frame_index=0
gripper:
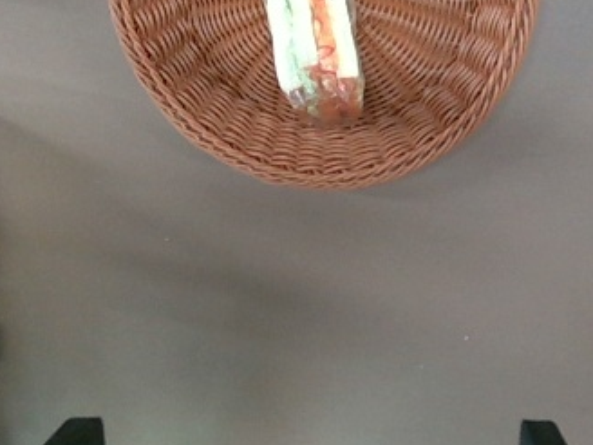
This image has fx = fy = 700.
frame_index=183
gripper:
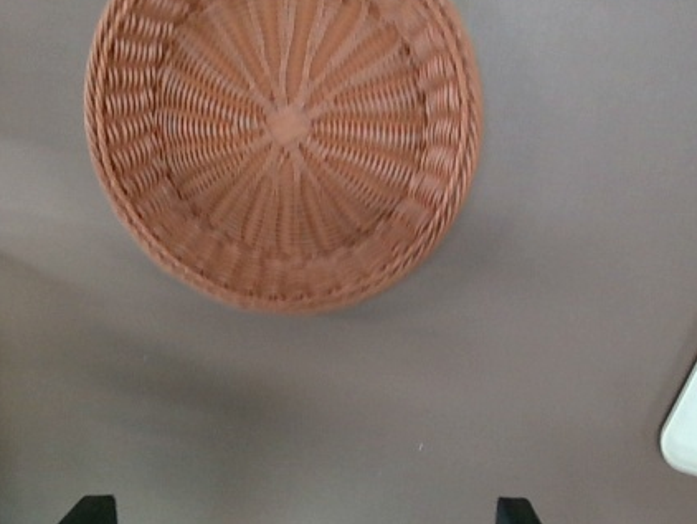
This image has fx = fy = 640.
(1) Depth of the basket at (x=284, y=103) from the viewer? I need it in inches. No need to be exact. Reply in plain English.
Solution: About 20 inches.
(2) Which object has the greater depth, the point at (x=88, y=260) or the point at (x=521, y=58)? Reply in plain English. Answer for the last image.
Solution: It would be the point at (x=88, y=260).
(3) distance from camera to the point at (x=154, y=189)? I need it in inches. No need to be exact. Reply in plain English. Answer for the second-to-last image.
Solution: 24 inches.
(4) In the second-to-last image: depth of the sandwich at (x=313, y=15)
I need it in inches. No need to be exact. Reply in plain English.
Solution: I'd estimate 17 inches.
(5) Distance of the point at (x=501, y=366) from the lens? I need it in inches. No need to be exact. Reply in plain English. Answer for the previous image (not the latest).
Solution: Roughly 24 inches.
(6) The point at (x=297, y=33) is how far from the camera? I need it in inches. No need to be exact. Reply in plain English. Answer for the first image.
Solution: Maybe 17 inches.
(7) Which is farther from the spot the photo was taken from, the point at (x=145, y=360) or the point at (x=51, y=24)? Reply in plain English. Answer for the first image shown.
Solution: I think the point at (x=145, y=360).
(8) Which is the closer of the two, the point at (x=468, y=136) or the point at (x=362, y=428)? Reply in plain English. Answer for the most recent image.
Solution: The point at (x=468, y=136) sits closer.
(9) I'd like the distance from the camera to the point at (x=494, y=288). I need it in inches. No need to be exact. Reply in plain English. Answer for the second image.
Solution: Close to 22 inches.
